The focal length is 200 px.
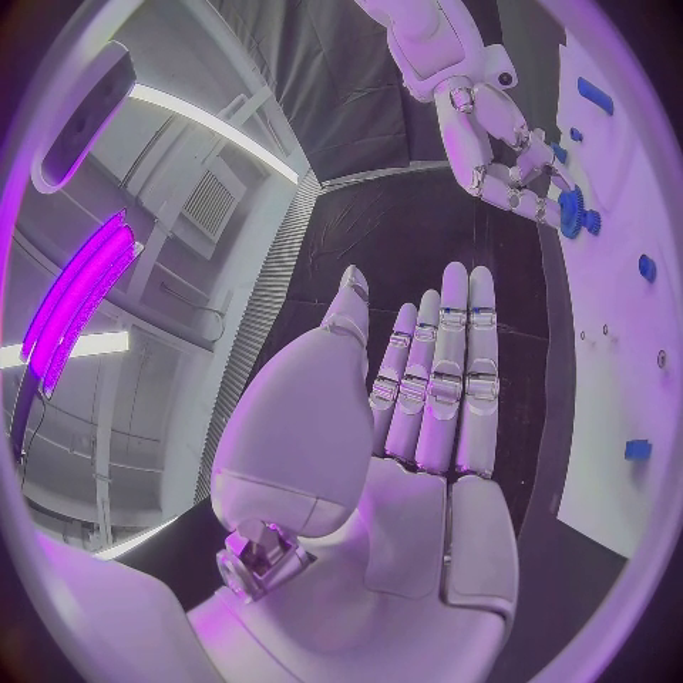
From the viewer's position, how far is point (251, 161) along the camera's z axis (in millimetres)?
1889

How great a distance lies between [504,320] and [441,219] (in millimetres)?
492

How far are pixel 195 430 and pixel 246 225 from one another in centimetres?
187.1

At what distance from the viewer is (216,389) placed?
4.575ft

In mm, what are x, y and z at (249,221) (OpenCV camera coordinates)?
(-1125, -1182, 1958)

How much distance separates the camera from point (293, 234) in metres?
1.407

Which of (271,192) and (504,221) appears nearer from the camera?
(504,221)

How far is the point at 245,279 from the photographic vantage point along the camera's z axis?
1640mm

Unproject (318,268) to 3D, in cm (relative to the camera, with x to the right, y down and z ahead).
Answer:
(-16.0, -37.6, 113.3)

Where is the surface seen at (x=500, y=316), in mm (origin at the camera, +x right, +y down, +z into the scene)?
(577, -84, 572)

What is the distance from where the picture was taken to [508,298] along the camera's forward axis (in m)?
0.568

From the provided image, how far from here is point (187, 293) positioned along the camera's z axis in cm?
171.8

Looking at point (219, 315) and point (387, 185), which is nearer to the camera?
point (387, 185)

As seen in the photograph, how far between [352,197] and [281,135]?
6.054ft

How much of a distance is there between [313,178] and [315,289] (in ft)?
3.576

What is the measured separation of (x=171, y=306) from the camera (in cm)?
158.9

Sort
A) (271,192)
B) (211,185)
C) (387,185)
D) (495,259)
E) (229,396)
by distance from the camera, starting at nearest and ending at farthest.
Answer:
(495,259)
(387,185)
(229,396)
(211,185)
(271,192)

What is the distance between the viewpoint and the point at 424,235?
82.2 cm

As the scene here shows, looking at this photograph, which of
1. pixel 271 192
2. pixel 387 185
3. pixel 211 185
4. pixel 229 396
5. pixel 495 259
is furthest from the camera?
pixel 271 192

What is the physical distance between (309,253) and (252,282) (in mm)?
675

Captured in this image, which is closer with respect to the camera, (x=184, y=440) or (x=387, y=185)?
(x=387, y=185)

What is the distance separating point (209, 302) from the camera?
1.847m

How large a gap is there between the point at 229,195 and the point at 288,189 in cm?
77.3
